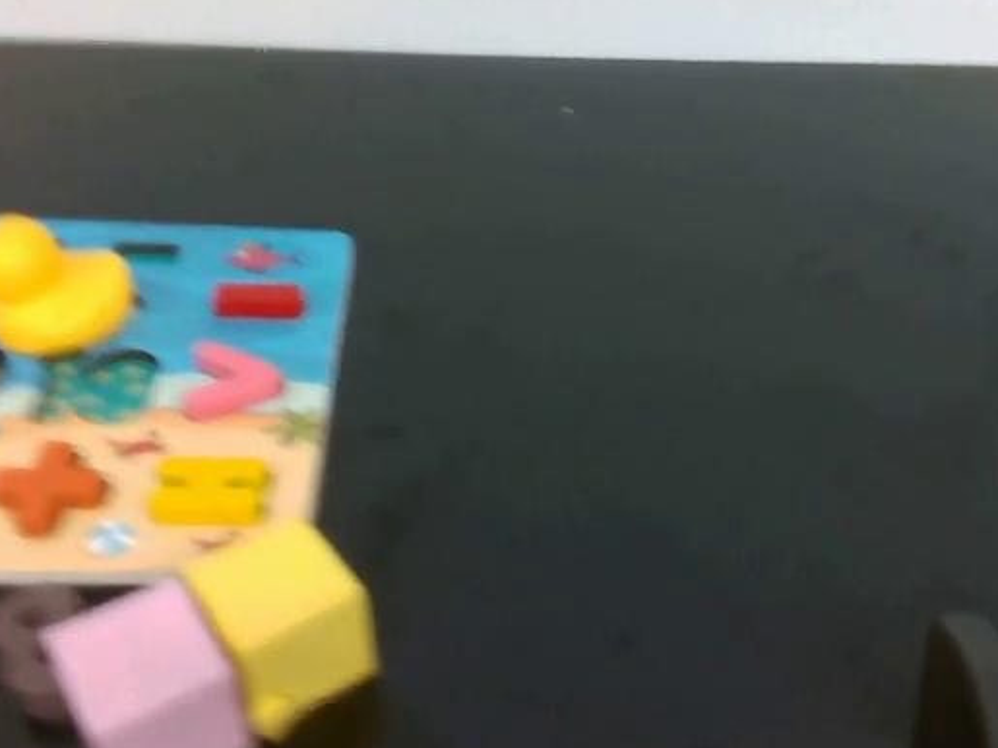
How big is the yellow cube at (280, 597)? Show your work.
True size ≈ 4.7 cm
Edge pixels: (252, 536), (328, 698)
Size in pixels = √((328 - 252)² + (698 - 536)²) = 179 px
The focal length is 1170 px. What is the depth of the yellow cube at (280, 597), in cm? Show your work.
Distance = focal length · true size / size in pixels = 1170 · 4.7 / 179 = 30.7 cm
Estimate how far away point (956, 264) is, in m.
0.465
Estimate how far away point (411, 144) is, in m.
0.513
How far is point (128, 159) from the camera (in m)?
0.491
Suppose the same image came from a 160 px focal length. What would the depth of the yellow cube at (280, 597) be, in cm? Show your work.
Distance = focal length · true size / size in pixels = 160 · 4.7 / 179 = 4.2 cm
